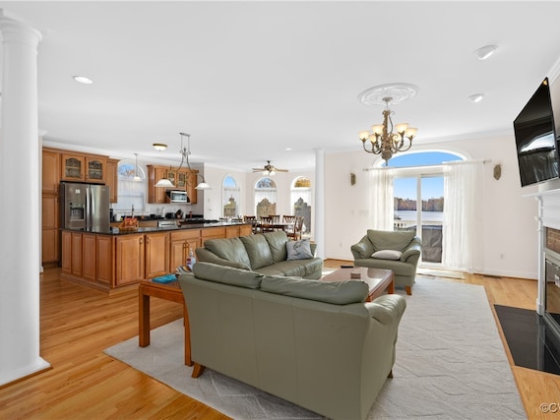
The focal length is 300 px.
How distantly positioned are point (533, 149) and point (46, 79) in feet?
17.3

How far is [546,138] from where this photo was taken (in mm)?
2694

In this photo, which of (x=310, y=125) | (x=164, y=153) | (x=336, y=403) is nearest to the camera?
(x=336, y=403)

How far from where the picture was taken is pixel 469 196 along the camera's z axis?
18.5 feet

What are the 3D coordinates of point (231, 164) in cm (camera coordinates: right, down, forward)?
(-161, -152, 999)

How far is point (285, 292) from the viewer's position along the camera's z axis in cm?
182

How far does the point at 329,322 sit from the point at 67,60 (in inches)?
130

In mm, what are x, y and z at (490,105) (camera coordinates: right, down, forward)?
(2905, -1436, 4026)

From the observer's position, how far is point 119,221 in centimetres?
768

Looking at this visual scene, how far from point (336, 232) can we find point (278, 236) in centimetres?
282

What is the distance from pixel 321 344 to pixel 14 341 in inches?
92.6

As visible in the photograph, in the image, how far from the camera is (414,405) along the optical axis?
1.99 m

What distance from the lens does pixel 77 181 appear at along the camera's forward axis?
6.75 metres

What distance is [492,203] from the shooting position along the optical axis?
551cm

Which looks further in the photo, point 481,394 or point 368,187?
point 368,187

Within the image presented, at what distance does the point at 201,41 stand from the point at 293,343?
2463 mm

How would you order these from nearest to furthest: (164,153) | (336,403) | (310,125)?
1. (336,403)
2. (310,125)
3. (164,153)

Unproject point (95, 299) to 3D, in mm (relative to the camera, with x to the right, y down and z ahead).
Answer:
(-2558, 1248, 4191)

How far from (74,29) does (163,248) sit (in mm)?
3472

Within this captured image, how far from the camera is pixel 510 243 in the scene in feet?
17.7

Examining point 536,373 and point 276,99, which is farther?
point 276,99

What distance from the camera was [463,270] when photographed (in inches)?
228

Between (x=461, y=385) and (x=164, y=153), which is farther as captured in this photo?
(x=164, y=153)
